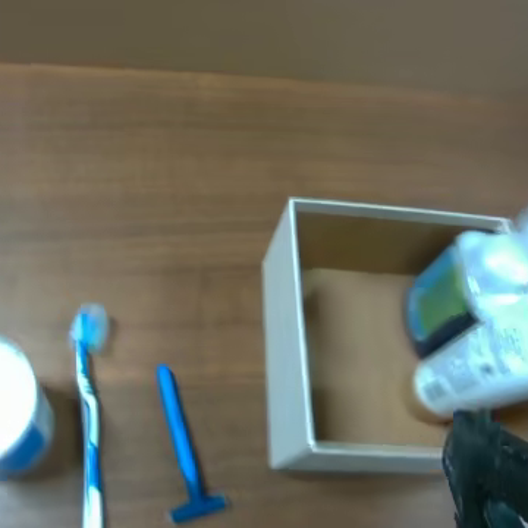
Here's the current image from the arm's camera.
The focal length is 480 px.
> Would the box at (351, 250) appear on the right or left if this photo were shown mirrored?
left
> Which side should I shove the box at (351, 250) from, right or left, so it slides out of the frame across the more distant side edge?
right
